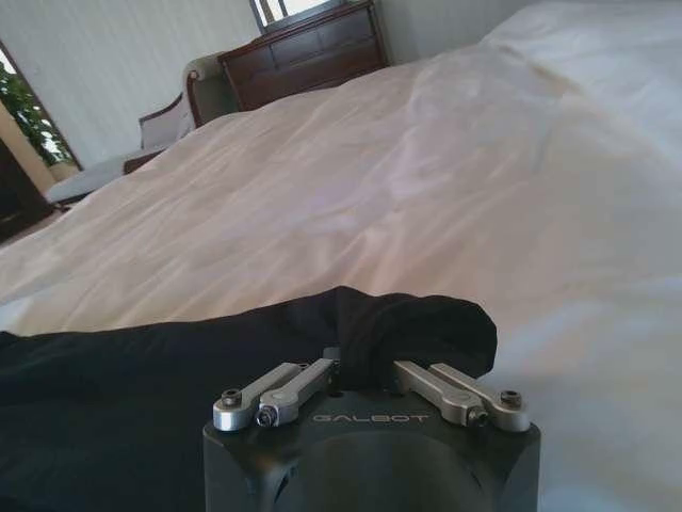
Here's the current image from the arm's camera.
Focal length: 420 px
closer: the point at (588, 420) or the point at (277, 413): the point at (277, 413)
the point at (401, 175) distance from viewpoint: 55.2 centimetres
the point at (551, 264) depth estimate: 29.8 centimetres
